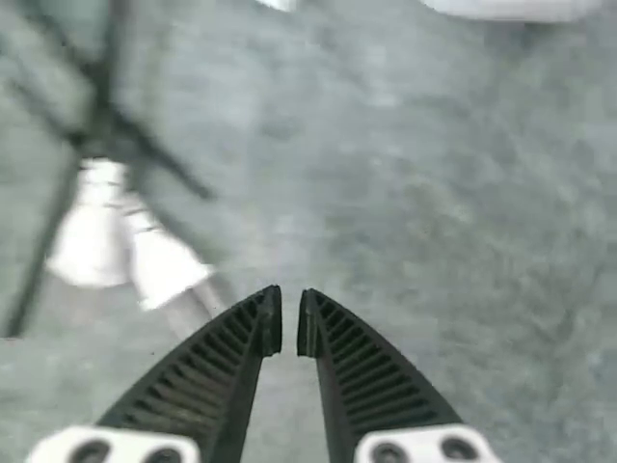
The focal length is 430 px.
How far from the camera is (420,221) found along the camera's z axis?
0.155 m

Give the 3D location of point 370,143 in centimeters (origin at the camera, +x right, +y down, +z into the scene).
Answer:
(1.8, -3.1, 15.1)

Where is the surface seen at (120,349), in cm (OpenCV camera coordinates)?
(-7.2, 4.3, 15.9)

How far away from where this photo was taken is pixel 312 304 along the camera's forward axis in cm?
12.0

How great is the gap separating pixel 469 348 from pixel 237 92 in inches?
4.87

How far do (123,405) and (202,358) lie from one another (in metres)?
0.020

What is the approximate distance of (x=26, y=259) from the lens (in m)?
0.154

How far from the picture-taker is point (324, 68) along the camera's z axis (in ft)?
0.485

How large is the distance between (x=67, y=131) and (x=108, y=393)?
95mm

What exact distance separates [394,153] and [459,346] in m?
0.075

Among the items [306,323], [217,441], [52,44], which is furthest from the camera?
[52,44]

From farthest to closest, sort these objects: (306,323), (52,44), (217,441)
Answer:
(52,44) > (306,323) > (217,441)

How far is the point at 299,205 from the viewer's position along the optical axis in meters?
0.153

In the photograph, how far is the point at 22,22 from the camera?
0.475ft

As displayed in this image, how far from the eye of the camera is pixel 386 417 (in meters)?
0.083

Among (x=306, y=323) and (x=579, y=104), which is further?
(x=579, y=104)

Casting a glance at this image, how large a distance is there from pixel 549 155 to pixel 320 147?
0.080 m

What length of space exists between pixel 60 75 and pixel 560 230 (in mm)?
182

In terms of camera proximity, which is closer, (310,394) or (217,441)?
(217,441)

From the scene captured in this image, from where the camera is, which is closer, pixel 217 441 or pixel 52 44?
pixel 217 441

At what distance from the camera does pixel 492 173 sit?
0.153 m

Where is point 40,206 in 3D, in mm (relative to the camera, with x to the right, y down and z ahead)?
(-97, -9, 152)

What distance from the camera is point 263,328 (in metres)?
0.113
